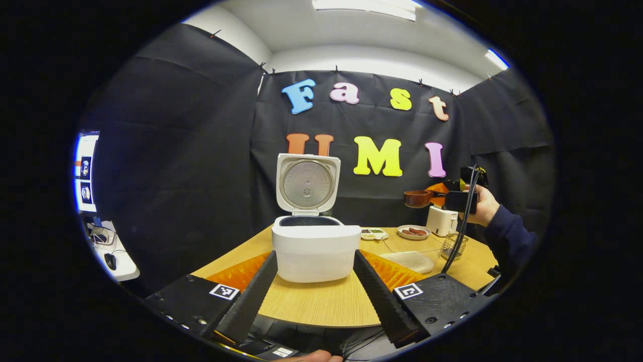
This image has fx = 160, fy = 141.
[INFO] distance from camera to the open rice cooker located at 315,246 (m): 0.301
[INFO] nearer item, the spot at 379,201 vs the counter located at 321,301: counter located at 321,301
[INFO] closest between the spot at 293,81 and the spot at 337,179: spot at 337,179
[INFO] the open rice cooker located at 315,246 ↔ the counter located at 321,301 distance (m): 0.154
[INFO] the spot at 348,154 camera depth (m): 0.982
